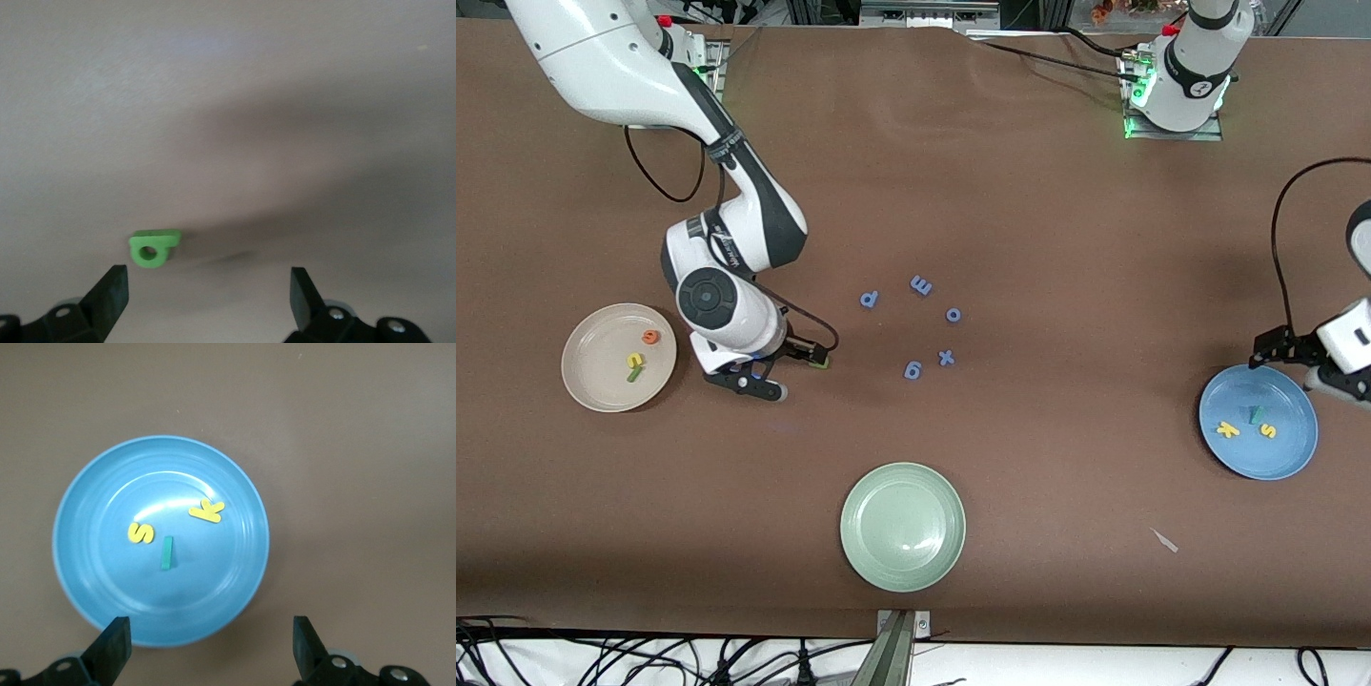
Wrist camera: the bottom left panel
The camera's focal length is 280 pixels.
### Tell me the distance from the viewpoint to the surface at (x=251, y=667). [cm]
29.1cm.

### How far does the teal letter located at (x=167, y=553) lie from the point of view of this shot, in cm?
26.9cm.

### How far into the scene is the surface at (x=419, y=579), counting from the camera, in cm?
32.0cm.

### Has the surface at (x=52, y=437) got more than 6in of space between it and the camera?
Yes.

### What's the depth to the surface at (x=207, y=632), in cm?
26.3cm.

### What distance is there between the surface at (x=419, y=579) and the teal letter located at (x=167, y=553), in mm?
289mm.

